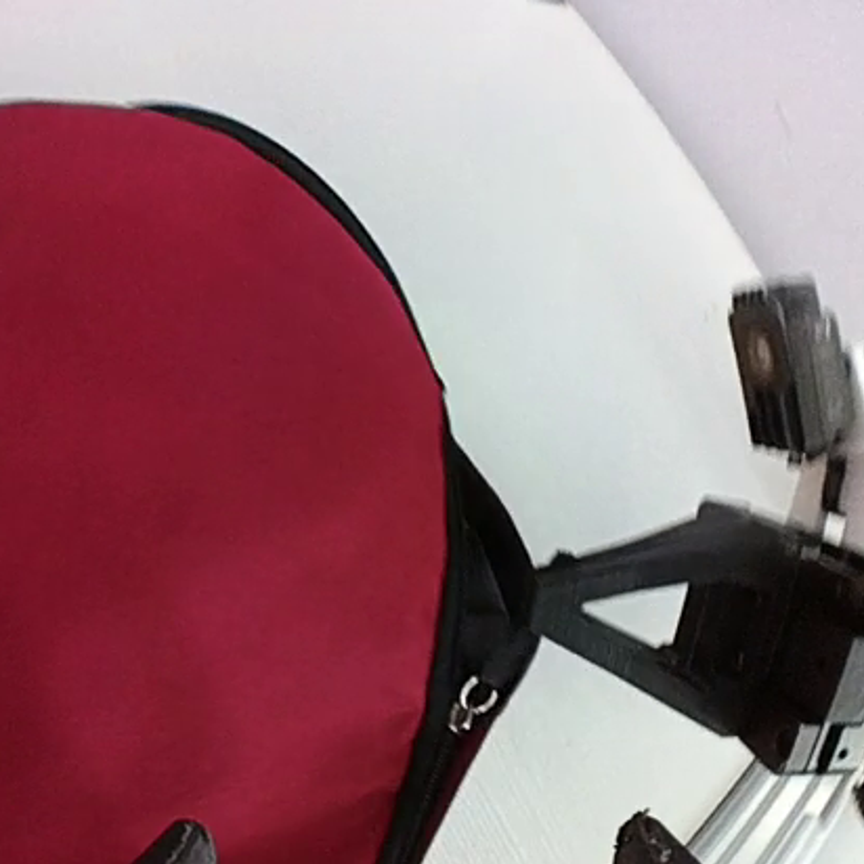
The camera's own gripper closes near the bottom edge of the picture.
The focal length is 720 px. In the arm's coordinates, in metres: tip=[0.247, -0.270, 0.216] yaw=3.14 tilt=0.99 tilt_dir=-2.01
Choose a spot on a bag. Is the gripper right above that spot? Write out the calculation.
Bag: pixel (141, 546)
Spot straight below the gripper: (232, 816)
Gap right in the picture: about -0.031 m
Gap up in the picture: about 0.064 m
Picture right, in the arm's axes = (cos(yaw), sin(yaw)) = (cos(3.14), sin(3.14)) = (-1.000, 0.002)
Picture up, in the arm's axes = (-sin(yaw), cos(yaw)) = (-0.002, -1.000)
Move = gap right * picture right + gap up * picture up = -0.031 * (-1.000, 0.002) + 0.064 * (-0.002, -1.000) = (0.031, -0.064) m
New position = tip + move = (0.247, -0.270) + (0.031, -0.064) = (0.278, -0.334) m
Distance to move = sqrt(0.031^2 + (-0.064)^2) = 0.071 m
Lined up (within 0.02 m)? 0.071 >= 0.02, so no
